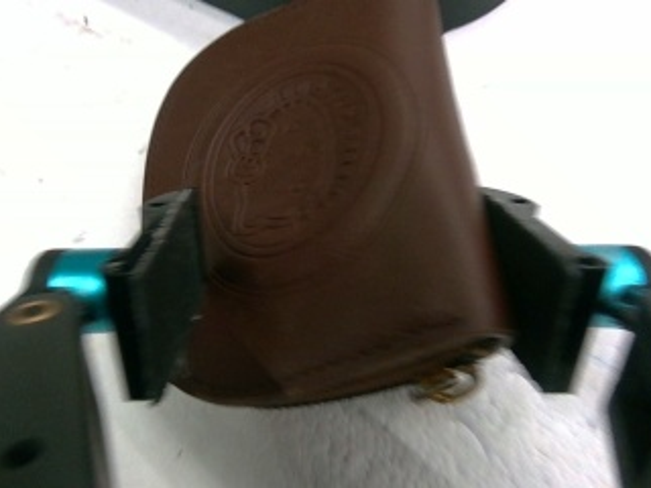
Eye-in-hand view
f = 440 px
**checking depth order, the spot at pixel 572,90 or the pouch at 316,184 nearer the camera? Answer in a sentence.**
Comparing how far the spot at pixel 572,90 and the pouch at 316,184 are from the camera, the nearer is the pouch at 316,184.

**Which of these two is further from the camera: the spot at pixel 49,381, the spot at pixel 165,141? Answer in a sentence.**
Of the spot at pixel 49,381 and the spot at pixel 165,141, the one sitting further away is the spot at pixel 165,141.

**What is the true 3D distance from the spot at pixel 361,127 to the pouch at 316,184? Answer in a sentence.**
The actual distance between the spot at pixel 361,127 and the pouch at 316,184 is close to 1.4 cm.

**depth from camera for the spot at pixel 82,159
Answer in a sentence.**
The distance between the lens and the spot at pixel 82,159 is 15.3 cm.

**Who's farther from the camera here, the spot at pixel 135,387 or the spot at pixel 241,167? Answer in a sentence.**
Comparing the spot at pixel 241,167 and the spot at pixel 135,387, the more distant object is the spot at pixel 241,167.

**How far apart, point to point, are the spot at pixel 82,159 and the spot at pixel 135,387? Answer in a sentence.**
distance from the spot at pixel 82,159 to the spot at pixel 135,387 is roughly 11.5 cm

**How far does the camera sit from the spot at pixel 361,127? Answer in a sentence.**
The distance from the camera to the spot at pixel 361,127 is 8.8 cm.

